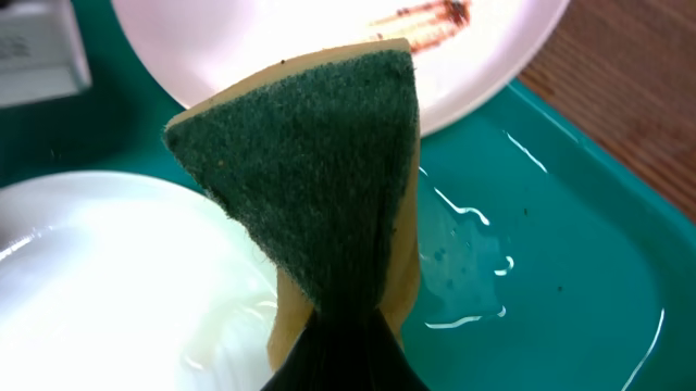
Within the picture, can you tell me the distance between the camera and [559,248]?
147 millimetres

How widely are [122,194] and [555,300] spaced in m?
0.185

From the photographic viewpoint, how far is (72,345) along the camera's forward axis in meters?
0.142

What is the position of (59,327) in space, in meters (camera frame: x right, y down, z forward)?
(-0.117, 0.055, 0.143)

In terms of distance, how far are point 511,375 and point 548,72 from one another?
134mm

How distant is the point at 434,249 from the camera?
147 millimetres

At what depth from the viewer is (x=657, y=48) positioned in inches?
6.45

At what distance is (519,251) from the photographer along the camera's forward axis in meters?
0.147

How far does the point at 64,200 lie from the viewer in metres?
0.148

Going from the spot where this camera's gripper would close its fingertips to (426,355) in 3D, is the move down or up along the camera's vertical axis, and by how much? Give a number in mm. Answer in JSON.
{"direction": "down", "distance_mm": 30}

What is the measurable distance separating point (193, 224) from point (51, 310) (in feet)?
0.222

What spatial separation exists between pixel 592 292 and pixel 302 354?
135 mm

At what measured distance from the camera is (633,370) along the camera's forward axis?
0.138 metres

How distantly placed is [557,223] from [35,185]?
0.221 meters

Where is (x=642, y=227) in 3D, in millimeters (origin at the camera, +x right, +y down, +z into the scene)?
(121, 14, 142)

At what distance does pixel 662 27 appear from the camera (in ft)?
0.543

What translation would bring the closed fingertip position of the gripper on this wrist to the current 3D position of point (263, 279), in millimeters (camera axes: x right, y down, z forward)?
(-33, 0, 49)

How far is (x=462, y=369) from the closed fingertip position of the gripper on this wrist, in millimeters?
74

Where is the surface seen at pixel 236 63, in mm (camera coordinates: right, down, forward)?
(-47, -56, 151)

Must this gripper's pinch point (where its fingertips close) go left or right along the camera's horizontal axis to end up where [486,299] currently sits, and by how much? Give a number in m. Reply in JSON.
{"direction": "right", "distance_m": 0.058}

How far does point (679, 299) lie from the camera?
0.456ft

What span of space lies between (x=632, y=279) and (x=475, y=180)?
75 millimetres
